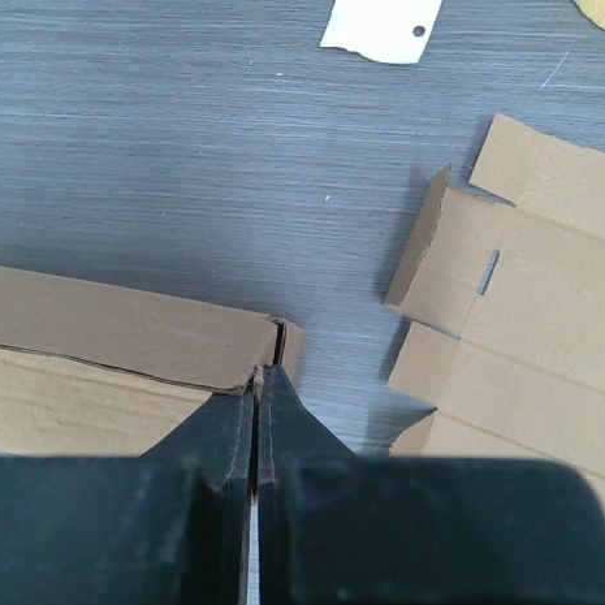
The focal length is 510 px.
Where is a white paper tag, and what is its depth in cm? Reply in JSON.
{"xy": [387, 31], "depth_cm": 33.1}
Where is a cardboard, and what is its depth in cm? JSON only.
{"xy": [545, 358], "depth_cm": 32.2}
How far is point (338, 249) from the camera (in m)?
0.340
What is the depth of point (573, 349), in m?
0.320
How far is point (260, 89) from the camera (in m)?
0.345
